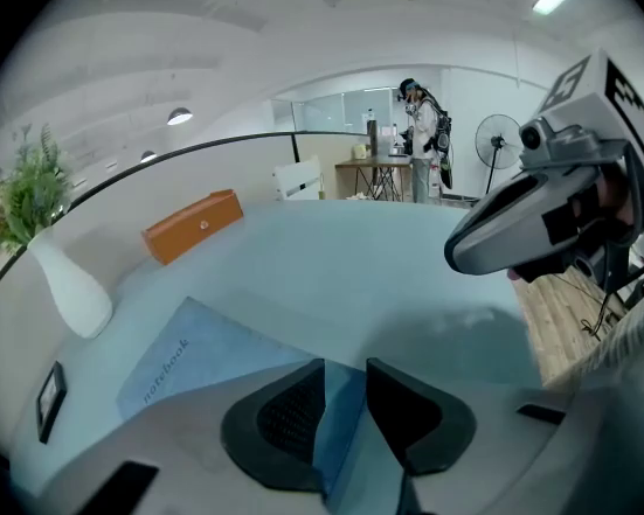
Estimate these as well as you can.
- Estimate how far from the lens the spot at pixel (x=456, y=261) is.
[A] 3.4 inches [B] 2.2 inches [C] 5.2 inches [D] 1.4 inches
- A
- Is the spot at pixel (x=189, y=367) located more distant from the camera compared to the spot at pixel (x=411, y=265)?
[A] No [B] Yes
- A
- Give an estimate of the distance between the spot at pixel (x=189, y=367) and the spot at pixel (x=364, y=294).
[A] 7.0 inches [B] 1.5 inches [C] 3.2 inches [D] 15.0 inches
- A
- how far away is the spot at pixel (x=435, y=319) from the camera in this shot
[A] 7.6 inches [B] 11.3 inches [C] 16.8 inches [D] 5.1 inches
- D
- Which of these two is further from the camera: the spot at pixel (x=478, y=148), the spot at pixel (x=214, y=292)?
[A] the spot at pixel (x=214, y=292) [B] the spot at pixel (x=478, y=148)
- B
